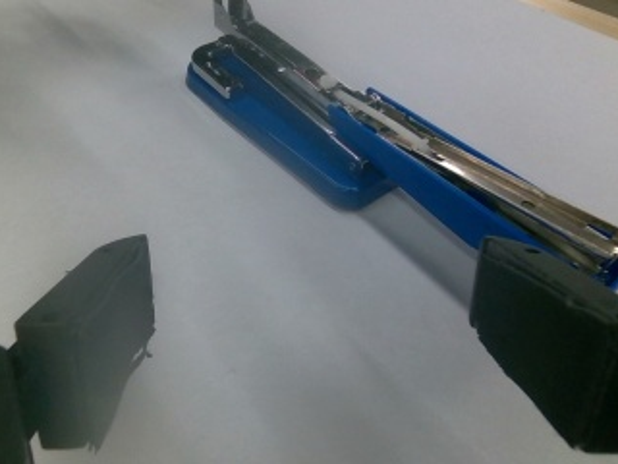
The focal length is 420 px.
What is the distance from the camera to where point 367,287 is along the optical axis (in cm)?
15.5

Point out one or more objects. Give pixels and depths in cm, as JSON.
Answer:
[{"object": "stapler", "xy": [367, 124], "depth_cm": 16.4}]

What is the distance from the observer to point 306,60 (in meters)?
0.196

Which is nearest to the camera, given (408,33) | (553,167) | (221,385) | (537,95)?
(221,385)

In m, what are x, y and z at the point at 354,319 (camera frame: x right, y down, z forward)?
(0.015, 0.030, 0.146)

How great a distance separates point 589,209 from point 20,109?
10.92 inches

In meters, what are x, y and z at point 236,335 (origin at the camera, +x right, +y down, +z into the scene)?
(-0.024, 0.034, 0.139)

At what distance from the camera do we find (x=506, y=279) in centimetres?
8.1

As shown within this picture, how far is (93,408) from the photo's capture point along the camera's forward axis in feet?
0.210

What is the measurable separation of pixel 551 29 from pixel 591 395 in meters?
0.315

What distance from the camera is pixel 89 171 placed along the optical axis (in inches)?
7.16

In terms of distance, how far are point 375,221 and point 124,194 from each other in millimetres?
107

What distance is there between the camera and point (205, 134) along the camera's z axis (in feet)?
0.668

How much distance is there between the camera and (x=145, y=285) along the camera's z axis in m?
0.087

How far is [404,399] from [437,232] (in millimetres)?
71

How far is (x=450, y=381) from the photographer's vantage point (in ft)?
0.445

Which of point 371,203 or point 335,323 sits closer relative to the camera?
point 335,323

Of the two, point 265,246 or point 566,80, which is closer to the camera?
point 265,246
